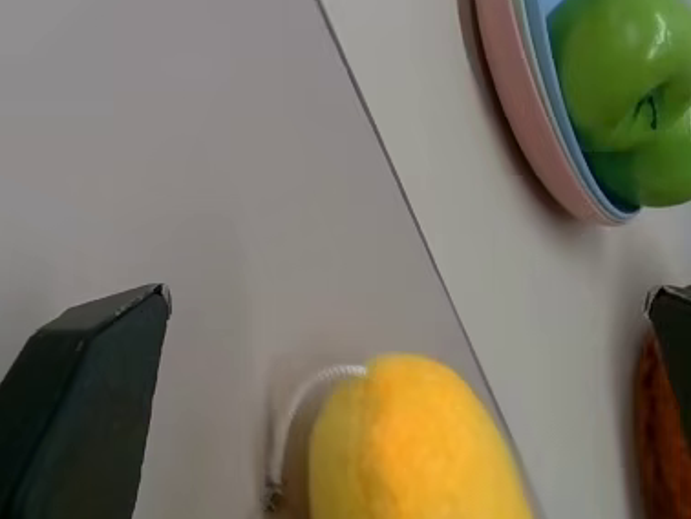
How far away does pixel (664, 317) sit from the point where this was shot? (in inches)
3.9
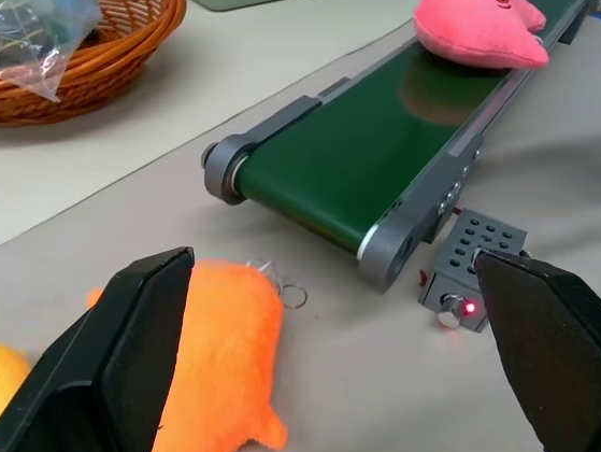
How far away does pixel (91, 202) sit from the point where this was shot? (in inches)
11.4
